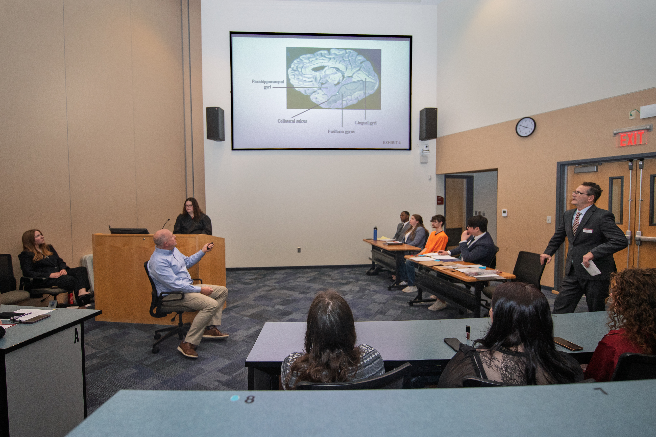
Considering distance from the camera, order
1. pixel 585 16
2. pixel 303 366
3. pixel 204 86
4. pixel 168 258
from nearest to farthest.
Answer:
pixel 303 366, pixel 168 258, pixel 585 16, pixel 204 86

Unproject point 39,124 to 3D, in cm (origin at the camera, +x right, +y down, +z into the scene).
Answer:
(-348, -114, 380)

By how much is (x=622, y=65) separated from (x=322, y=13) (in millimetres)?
4961

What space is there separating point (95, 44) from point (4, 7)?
3.66ft

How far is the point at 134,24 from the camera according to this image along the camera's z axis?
204 inches

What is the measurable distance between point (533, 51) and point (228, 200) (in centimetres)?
584

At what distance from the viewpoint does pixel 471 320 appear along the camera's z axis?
2064mm

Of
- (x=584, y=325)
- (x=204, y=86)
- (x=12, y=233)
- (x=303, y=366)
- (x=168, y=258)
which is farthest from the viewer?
(x=204, y=86)

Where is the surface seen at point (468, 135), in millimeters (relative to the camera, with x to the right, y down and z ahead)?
(2690, -1596, 6039)

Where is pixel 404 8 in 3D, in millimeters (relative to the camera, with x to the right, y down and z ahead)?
(1552, -4274, 6414)

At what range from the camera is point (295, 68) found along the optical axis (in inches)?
248

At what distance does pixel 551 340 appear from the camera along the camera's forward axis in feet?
3.82

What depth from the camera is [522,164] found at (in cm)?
511

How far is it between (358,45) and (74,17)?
4610 mm

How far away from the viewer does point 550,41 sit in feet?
15.1

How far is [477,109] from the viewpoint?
5.85 metres

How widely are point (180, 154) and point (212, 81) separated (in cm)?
158

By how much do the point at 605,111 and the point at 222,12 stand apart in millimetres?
6532

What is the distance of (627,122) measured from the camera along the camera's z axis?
3.88 meters

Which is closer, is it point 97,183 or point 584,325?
point 584,325

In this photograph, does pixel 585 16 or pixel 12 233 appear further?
pixel 585 16

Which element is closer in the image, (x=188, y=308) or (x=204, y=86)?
(x=188, y=308)

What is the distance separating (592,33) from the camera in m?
4.15
